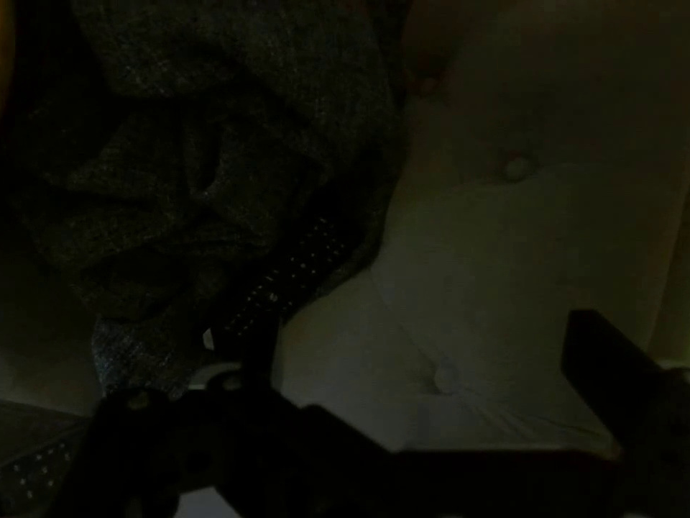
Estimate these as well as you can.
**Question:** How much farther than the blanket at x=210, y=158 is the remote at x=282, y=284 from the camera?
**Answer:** 7.9 centimeters

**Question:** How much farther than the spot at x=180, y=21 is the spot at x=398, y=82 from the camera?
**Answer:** 13.7 centimeters

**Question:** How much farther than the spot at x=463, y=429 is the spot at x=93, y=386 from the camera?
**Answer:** 9.9 centimeters

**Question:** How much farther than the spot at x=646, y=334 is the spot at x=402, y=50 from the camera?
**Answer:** 12.9 centimeters

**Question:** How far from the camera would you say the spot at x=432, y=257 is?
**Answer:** 39.7 centimeters

